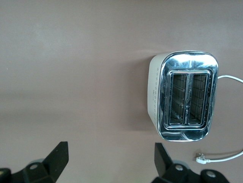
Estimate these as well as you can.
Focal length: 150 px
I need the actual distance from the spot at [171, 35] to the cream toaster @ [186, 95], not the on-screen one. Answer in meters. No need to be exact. Somewhere around 0.25 m.
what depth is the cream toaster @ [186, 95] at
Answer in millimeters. It's about 386 mm away.
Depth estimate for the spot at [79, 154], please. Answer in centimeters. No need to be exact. 62 cm from the camera.
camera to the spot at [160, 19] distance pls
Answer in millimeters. That's 513 mm.
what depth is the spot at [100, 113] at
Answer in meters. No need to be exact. Depth: 0.58 m.
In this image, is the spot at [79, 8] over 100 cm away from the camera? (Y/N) N
